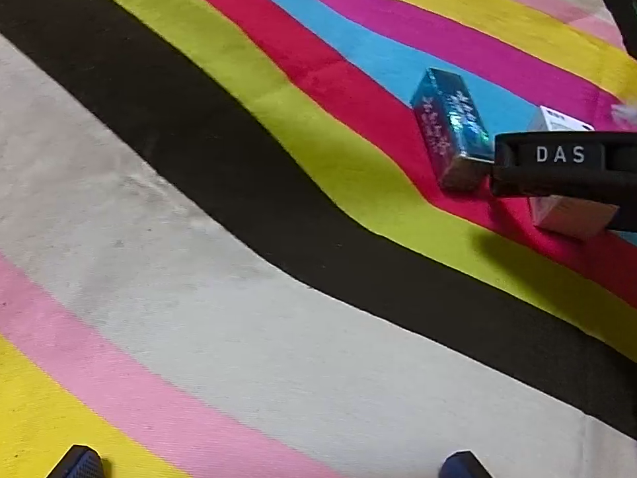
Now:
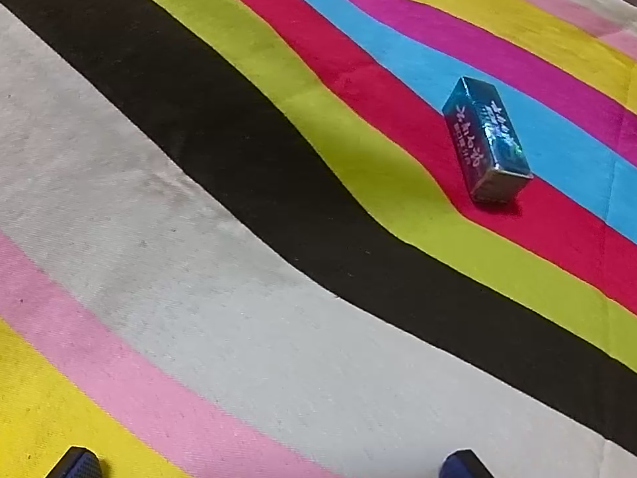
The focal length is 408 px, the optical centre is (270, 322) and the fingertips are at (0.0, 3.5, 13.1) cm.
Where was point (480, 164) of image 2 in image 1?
[447, 152]
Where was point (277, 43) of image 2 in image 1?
[246, 44]
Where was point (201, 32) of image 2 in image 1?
[171, 37]
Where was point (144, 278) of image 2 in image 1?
[122, 277]
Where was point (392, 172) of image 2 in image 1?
[363, 167]
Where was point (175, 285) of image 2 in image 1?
[152, 283]
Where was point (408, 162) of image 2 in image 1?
[377, 155]
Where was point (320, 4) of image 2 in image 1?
[288, 5]
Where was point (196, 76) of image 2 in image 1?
[167, 80]
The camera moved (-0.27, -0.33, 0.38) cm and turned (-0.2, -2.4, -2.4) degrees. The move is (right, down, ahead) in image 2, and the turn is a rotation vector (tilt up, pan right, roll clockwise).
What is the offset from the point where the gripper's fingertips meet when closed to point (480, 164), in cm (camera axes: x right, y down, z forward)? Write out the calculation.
Same point in image 1: (447, 152)
Lens distortion: too large to triangulate
Estimated depth ≈ 17.2 cm
Right of the camera ≈ 10.5 cm
Down from the camera ≈ -7.8 cm
Offset = (right, down, depth) − fingertips = (10.5, -7.8, 17.2) − (0.0, 3.5, 13.1) = (10.5, -11.3, 4.1) cm
Between the fingers? no
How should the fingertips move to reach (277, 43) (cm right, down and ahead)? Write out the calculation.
Same point in image 1: (246, 44)
Lens distortion: too large to triangulate
Estimated depth ≈ 16.3 cm
Right of the camera ≈ 0.4 cm
Down from the camera ≈ -13.5 cm
Offset = (right, down, depth) − fingertips = (0.4, -13.5, 16.3) − (0.0, 3.5, 13.1) = (0.4, -17.0, 3.2) cm
Between the fingers? no
